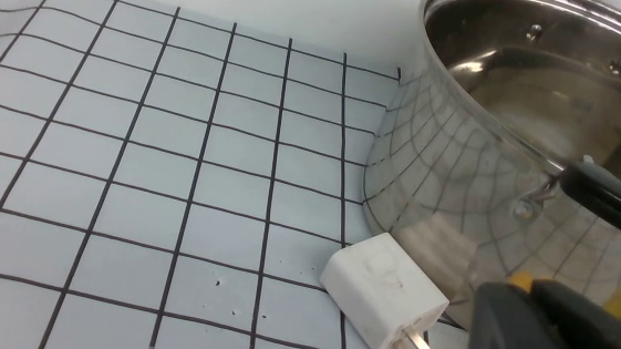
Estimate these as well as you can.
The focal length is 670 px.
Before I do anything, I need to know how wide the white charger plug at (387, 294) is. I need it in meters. 0.048 m.
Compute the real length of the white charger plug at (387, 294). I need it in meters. 0.071 m.
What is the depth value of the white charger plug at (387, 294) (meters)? 0.346 m.
